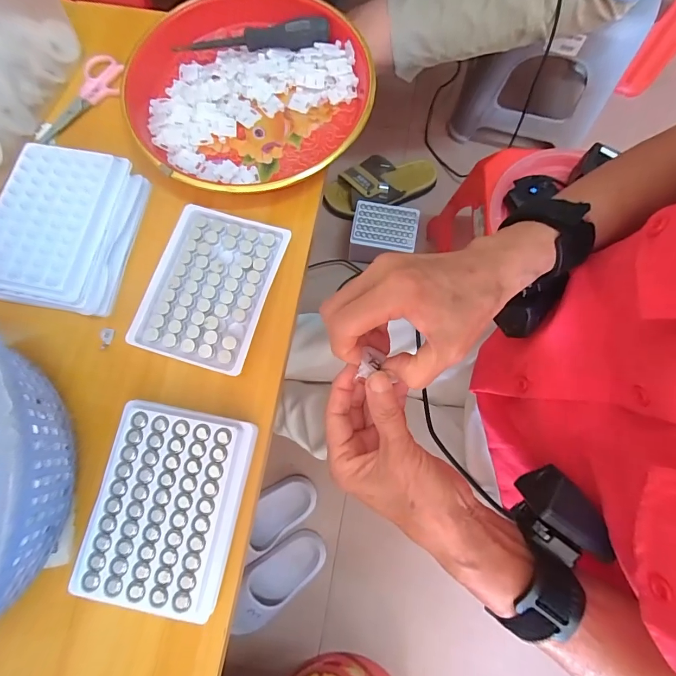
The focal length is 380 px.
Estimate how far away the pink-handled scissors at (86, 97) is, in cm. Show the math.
Edges: (109, 55), (47, 144)
Real size across the line of sight ≈ 10.2 cm
Apparent size = √((109 - 47)² + (144 - 55)²) = 108 px
Distance = focal length · real size / apparent size = 380 · 10.2 / 108 = 35.9 cm
